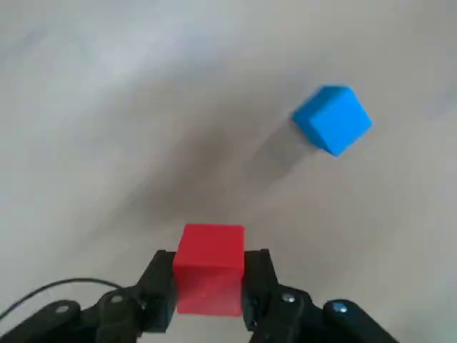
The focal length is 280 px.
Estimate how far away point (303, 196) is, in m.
0.241
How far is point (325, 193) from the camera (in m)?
0.244
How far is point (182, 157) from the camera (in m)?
0.210
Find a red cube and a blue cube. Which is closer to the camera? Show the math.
Red cube: pixel (209, 276), depth ≈ 12.0 cm
Blue cube: pixel (333, 119), depth ≈ 18.9 cm
Comparison: 12.0 < 18.9
Closer to the camera: red cube
